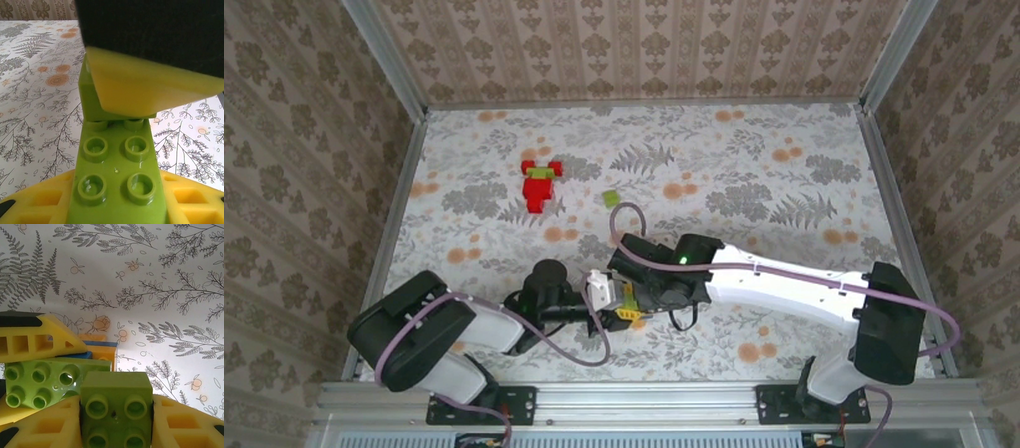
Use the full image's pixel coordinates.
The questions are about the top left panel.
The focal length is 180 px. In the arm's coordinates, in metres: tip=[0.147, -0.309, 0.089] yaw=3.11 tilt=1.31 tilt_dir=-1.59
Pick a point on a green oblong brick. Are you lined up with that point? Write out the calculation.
Green oblong brick: at (116, 163)
Spot straight below the gripper: (117, 178)
Offset right in the image ≈ 0.001 m
Offset up in the image ≈ -0.009 m (as if seen from straight overhead; perspective puts the point's pixel above the landing spot)
Image right, in the arm's axes = (cos(yaw), sin(yaw)) = (cos(3.11), sin(3.11)) = (-1.000, 0.032)
Image up, in the arm's axes = (-sin(yaw), cos(yaw)) = (-0.032, -1.000)
Move = offset right × image right + offset up × image up = 0.001 × (-1.000, 0.032) + (-0.009) × (-0.032, -1.000) = (-0.001, 0.009) m
Goal = tip + move = (0.147, -0.309) + (-0.001, 0.009) = (0.146, -0.300) m
Distance to move = √((-0.001)² + 0.009²) = 0.009 m
Lined up (within 0.02 m)? 0.009 < 0.02, so yes
